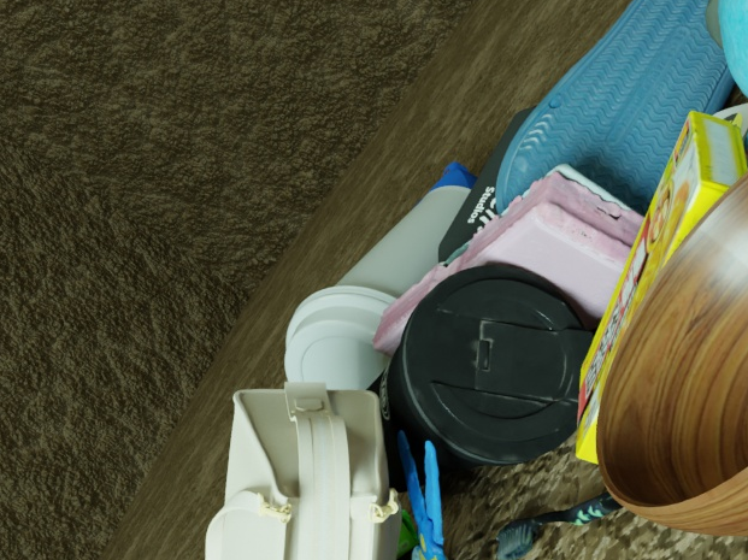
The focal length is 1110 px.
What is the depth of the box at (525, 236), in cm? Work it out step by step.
Edge pixels: (387, 356), (590, 184)
True size ≈ 16.0 cm
Size in pixels = sqrt((590 - 387)^2 + (356 - 184)^2) = 266 px
Depth = focal length * true size / size in pixels = 1110 * 16.0 / 266 = 66.8 cm
